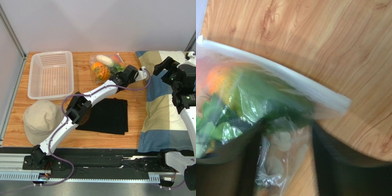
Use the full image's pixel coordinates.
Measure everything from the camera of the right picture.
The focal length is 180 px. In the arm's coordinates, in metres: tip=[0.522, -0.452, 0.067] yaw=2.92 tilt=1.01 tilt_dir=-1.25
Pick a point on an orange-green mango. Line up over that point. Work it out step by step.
Orange-green mango: at (222, 79)
Spot straight below the gripper: (289, 121)
Offset right in the image ≈ -0.070 m
Offset up in the image ≈ 0.037 m
Image right, in the arm's axes = (cos(yaw), sin(yaw)) = (cos(2.92), sin(2.92)) = (-0.976, 0.220)
Image up, in the arm's axes = (-sin(yaw), cos(yaw)) = (-0.220, -0.976)
Move = offset right × image right + offset up × image up = -0.070 × (-0.976, 0.220) + 0.037 × (-0.220, -0.976) = (0.060, -0.052) m
Goal = tip + move = (0.522, -0.452) + (0.060, -0.052) = (0.582, -0.504) m
Distance to move = √(0.060² + (-0.052)²) = 0.079 m
Lined up before moving (within 0.02 m)? 0.079 ≥ 0.02, so no
